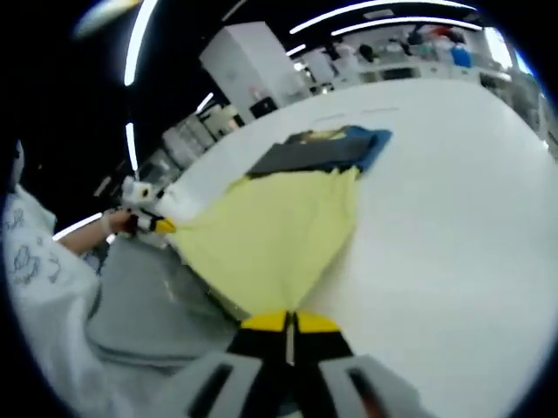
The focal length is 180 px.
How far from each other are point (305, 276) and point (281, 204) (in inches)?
5.68

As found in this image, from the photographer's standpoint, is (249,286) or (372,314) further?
(249,286)

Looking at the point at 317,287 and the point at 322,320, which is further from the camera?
the point at 317,287

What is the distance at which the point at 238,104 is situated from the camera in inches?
109.06

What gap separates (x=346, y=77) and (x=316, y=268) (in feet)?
8.39

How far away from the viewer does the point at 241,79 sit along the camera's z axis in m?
2.28

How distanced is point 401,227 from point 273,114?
136.4cm

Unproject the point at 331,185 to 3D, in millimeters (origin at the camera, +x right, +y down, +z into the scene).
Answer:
(65, -59, 261)

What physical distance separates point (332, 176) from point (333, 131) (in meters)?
0.21

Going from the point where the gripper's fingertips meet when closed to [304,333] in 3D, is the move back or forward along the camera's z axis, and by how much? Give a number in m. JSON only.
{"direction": "back", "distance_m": 0.044}

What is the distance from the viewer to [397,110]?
1.171ft

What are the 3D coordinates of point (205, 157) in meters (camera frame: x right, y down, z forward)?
(-0.761, -0.635, 1.474)

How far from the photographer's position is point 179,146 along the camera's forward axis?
4.78m

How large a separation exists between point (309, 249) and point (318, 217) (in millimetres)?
49

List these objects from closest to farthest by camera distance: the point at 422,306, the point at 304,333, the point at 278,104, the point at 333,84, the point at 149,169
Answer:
1. the point at 304,333
2. the point at 422,306
3. the point at 333,84
4. the point at 278,104
5. the point at 149,169

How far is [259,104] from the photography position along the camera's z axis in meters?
2.40

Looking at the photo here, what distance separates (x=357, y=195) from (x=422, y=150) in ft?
0.50

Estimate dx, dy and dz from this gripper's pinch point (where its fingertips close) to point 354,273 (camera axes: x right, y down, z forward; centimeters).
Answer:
(5.3, -0.9, 3.6)

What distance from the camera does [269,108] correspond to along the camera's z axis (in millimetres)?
2421

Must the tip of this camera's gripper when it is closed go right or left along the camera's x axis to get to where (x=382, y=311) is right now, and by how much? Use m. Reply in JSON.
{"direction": "right", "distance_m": 0.068}

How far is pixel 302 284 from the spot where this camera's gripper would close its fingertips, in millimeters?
31

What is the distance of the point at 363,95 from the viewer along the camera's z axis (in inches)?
23.12

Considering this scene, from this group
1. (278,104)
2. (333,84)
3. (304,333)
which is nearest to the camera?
(304,333)

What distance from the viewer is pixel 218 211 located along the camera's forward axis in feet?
1.23

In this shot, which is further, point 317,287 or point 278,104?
point 278,104

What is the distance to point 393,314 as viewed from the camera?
0.391 ft

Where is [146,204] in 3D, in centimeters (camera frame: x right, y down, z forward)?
(-36.2, -5.6, 36.4)
